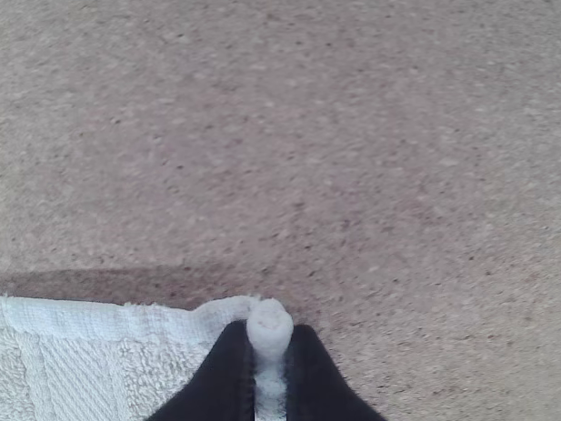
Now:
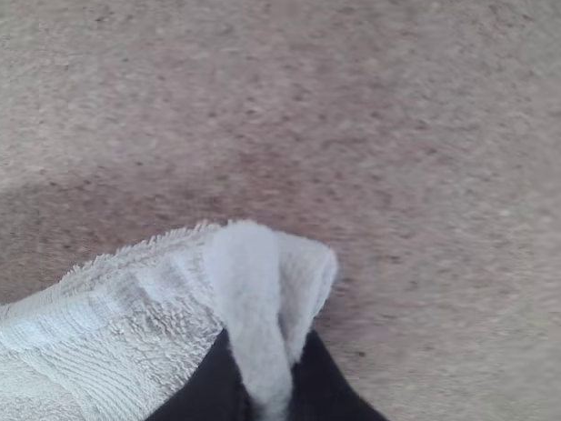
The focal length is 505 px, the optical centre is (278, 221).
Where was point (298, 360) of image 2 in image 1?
on the gripper
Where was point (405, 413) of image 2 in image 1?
out of view
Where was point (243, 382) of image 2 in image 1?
on the gripper
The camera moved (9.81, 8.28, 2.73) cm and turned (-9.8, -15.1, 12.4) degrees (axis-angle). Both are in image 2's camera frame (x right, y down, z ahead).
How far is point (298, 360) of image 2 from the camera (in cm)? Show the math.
Same point in image 1: it moves with the camera, so can't triangulate
Depth by eye ≈ 7.3 cm
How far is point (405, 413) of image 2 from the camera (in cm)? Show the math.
Same point in image 1: out of view, so can't triangulate
Depth by eye ≈ 10.9 cm
